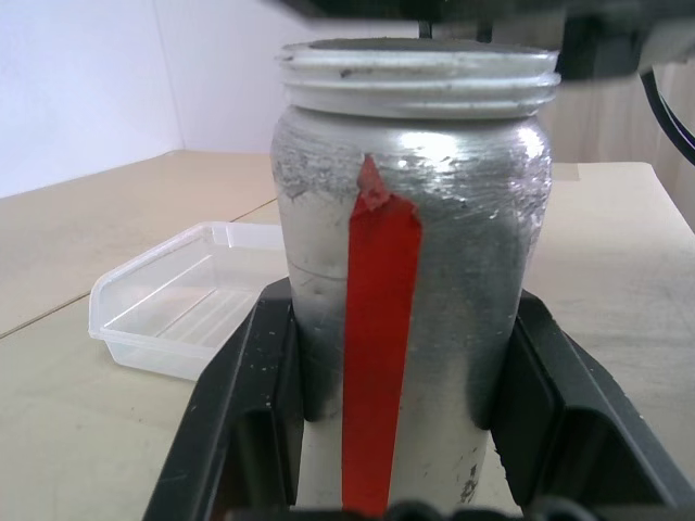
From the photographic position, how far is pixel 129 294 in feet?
0.766

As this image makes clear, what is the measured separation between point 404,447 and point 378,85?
0.059 meters

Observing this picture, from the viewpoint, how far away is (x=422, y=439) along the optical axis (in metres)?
0.074

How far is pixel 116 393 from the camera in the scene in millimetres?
204

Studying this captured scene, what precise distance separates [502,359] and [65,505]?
0.541 feet

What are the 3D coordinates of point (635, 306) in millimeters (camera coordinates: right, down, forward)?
(171, 27, 253)

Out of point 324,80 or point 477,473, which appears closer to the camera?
point 324,80

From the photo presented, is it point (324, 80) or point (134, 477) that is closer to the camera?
point (324, 80)

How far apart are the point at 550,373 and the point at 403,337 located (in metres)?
0.022

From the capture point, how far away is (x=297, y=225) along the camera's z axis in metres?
0.065

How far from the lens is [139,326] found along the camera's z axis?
234 mm

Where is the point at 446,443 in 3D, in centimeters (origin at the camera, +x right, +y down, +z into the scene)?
(1.7, 3.2, 7.5)

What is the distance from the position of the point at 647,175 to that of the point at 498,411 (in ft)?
1.879

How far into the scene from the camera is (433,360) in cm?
6.6

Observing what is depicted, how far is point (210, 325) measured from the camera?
0.253 m

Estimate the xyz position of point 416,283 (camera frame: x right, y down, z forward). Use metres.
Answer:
(0.009, 0.003, 0.060)

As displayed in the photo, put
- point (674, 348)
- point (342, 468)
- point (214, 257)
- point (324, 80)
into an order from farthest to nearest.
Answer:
point (214, 257) > point (674, 348) > point (342, 468) > point (324, 80)

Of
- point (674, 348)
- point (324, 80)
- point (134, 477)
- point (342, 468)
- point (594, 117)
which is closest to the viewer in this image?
point (324, 80)

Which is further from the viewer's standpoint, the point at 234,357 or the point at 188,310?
the point at 188,310

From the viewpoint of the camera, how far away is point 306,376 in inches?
3.02

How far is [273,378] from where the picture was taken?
61 mm
